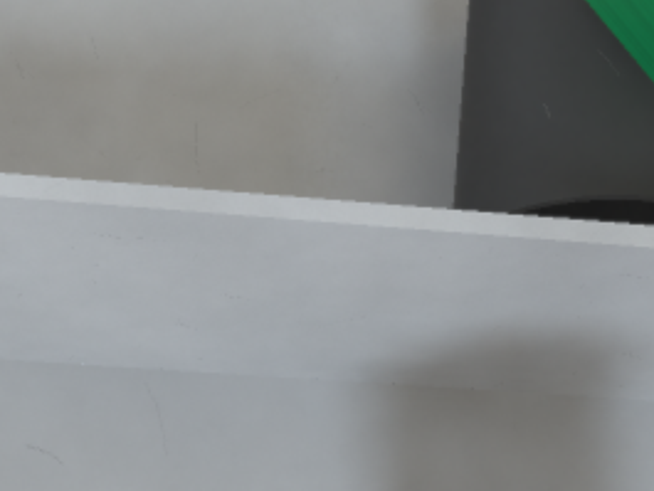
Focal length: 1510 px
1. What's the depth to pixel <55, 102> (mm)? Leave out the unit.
497
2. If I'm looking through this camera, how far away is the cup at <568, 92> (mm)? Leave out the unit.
456
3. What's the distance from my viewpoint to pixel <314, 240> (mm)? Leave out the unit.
383
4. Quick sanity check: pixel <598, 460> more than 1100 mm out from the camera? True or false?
False.
